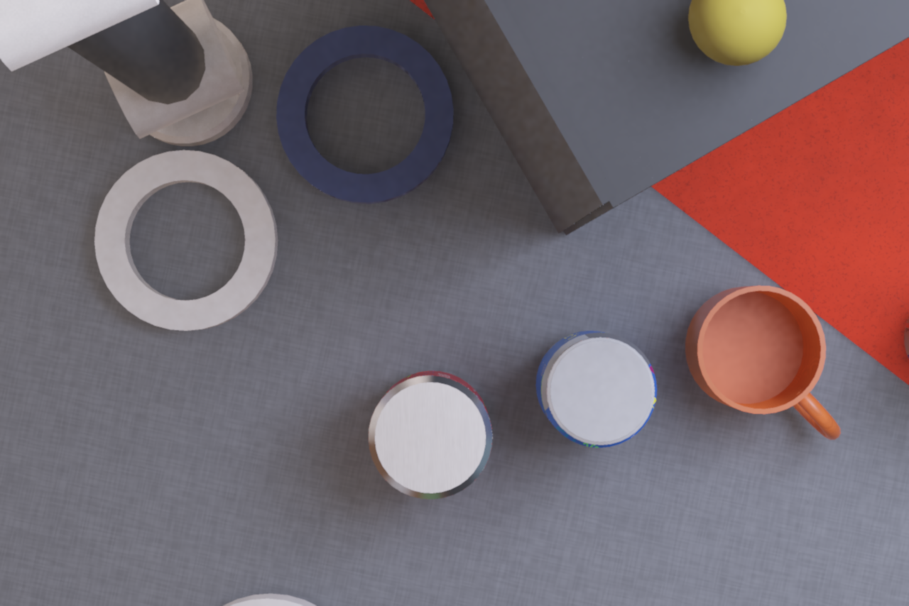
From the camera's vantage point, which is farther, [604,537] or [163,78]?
[604,537]

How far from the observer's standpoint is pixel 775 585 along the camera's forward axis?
1.604 m

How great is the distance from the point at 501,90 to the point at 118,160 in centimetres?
34.1

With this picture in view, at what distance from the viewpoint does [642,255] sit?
1.604 metres

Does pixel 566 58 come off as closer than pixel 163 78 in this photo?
Yes

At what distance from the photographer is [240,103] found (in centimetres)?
157.2

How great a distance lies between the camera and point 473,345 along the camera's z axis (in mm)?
1604

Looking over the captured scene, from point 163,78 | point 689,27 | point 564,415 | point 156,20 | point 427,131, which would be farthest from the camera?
point 427,131

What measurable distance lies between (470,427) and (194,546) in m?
0.223

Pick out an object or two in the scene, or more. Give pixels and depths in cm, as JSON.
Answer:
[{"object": "ball", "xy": [737, 28], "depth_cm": 108.4}, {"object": "jar", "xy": [596, 388], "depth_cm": 147.8}]

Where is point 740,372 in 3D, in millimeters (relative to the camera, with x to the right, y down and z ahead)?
(182, 45, 1600)

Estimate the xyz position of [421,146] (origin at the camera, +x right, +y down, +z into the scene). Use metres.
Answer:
(-0.021, -0.099, 1.580)

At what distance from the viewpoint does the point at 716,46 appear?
1092 mm

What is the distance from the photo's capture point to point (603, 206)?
1172 millimetres

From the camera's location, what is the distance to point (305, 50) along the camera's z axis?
5.184 ft

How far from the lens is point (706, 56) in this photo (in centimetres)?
112.6

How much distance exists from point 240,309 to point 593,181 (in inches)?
19.66

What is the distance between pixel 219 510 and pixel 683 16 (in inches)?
23.66
